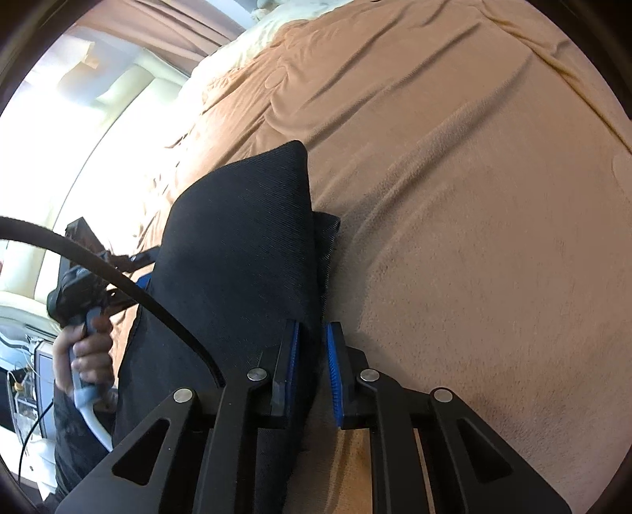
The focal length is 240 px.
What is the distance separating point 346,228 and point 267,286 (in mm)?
56

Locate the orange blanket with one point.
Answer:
[474,198]

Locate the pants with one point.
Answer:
[245,245]

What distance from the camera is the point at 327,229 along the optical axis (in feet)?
0.478

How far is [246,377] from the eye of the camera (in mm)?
77

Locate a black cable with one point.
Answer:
[119,273]

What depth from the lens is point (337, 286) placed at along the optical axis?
0.448 feet

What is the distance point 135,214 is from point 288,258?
2.107 feet

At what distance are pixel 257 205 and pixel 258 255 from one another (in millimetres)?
29

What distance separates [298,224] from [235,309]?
64 mm

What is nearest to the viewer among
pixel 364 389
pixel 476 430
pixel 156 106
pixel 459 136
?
pixel 476 430

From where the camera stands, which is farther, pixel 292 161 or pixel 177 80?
pixel 177 80

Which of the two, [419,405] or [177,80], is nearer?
[419,405]

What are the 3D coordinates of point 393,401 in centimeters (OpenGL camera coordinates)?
(2.4, -4.0, -6.5)

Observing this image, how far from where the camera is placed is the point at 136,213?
1.785 ft

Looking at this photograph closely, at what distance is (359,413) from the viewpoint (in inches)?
2.61

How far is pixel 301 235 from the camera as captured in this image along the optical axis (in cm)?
13.3

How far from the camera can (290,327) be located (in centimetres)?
11.4

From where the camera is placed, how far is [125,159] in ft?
2.561

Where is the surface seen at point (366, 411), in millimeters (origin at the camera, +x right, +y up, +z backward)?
(16, -44, -67)
